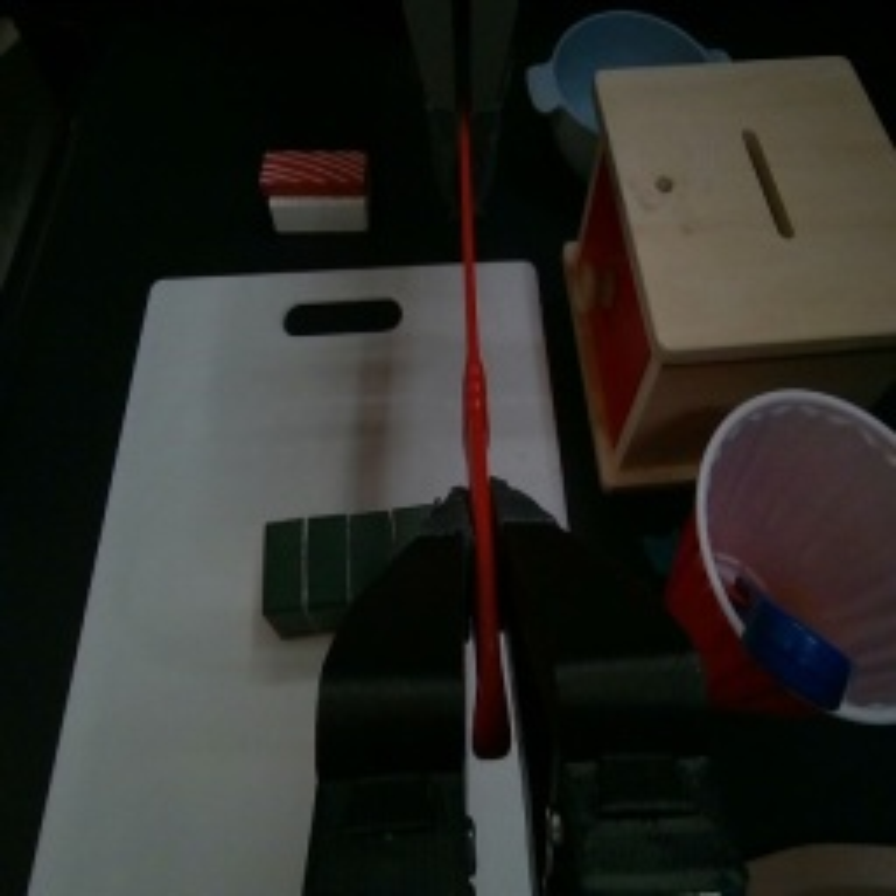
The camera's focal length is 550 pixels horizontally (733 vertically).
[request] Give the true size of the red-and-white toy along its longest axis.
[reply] 7.1 centimetres
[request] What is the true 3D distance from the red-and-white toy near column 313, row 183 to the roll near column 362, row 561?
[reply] 21.2 centimetres
